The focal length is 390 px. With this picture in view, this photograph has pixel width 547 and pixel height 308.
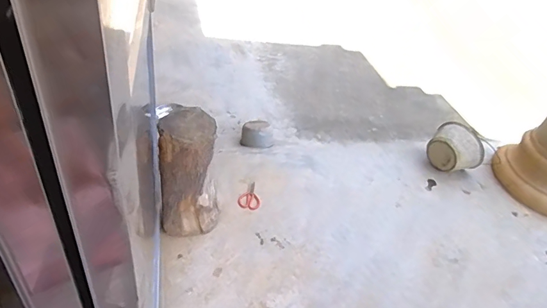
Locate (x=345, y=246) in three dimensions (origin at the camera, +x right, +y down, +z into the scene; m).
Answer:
(0.317, 0.408, 1.719)

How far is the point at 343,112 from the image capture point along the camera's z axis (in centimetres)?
277.0

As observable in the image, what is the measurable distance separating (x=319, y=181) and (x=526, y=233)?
1041 millimetres

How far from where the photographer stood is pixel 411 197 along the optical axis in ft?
6.579

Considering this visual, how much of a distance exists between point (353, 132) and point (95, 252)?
1859 millimetres

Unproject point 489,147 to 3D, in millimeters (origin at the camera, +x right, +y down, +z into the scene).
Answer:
(1317, -41, 2385)

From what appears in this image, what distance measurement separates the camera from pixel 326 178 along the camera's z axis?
2.052 m

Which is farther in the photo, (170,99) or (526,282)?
(170,99)

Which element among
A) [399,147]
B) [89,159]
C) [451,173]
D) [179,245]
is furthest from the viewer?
[399,147]

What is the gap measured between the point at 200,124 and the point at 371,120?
62.88 inches

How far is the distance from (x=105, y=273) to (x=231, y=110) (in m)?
1.471

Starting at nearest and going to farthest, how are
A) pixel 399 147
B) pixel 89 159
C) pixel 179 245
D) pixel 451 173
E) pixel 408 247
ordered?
1. pixel 89 159
2. pixel 179 245
3. pixel 408 247
4. pixel 451 173
5. pixel 399 147

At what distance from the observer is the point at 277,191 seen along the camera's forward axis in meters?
1.902

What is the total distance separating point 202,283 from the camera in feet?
4.837

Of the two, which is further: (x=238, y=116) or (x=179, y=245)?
(x=238, y=116)

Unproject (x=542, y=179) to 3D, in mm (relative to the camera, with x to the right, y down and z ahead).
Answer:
(1370, 132, 1991)

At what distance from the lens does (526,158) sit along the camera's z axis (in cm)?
205.0

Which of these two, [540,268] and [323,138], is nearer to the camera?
[540,268]

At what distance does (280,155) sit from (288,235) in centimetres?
56.9

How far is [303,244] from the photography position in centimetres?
169.5

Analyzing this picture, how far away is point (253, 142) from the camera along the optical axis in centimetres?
222.7

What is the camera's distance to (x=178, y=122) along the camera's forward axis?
1.436 meters

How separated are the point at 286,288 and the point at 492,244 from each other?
1051 mm
